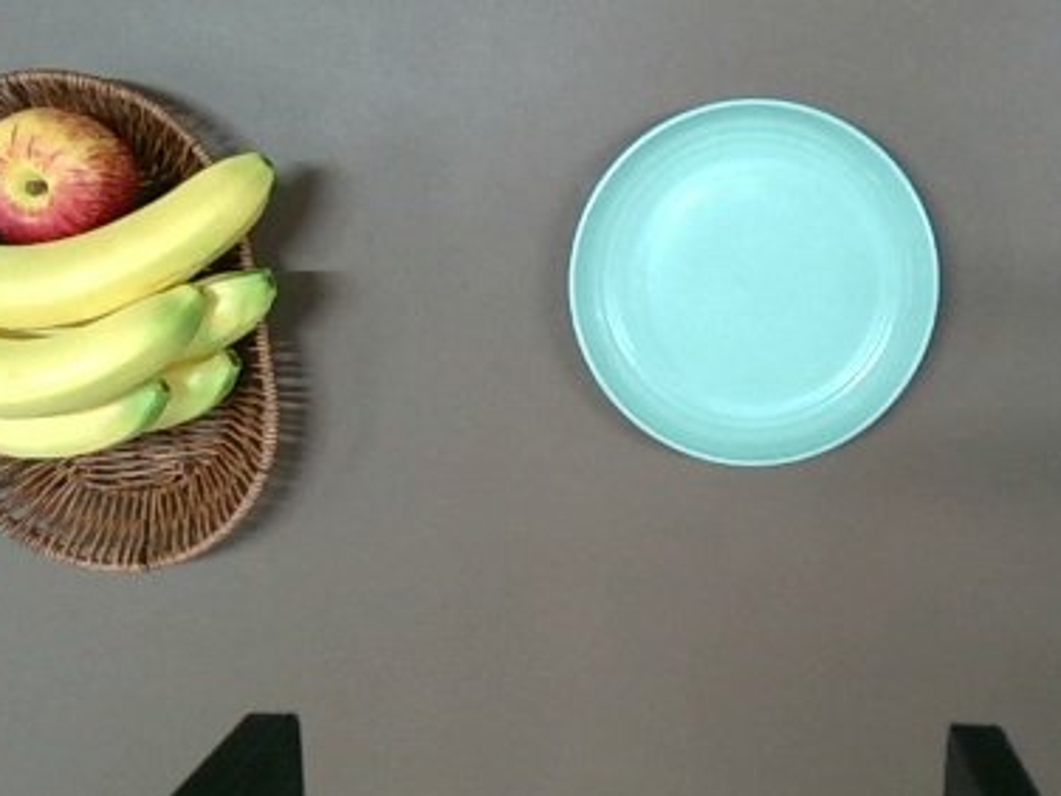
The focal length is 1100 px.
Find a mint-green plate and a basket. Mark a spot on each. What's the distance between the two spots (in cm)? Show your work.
Mint-green plate: pixel (752, 283), depth ≈ 60.9 cm
Basket: pixel (142, 503), depth ≈ 64.0 cm
Difference in the image plane ≈ 37.8 cm
Depth difference = 64.0 - 60.9 = 3.1 cm
Distance = √(difference in the image plane² + depth difference²) = √(37.8² + 3.1²) = 37.9 cm
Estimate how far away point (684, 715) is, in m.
0.668
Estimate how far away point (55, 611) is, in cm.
66.6
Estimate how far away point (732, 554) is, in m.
0.647
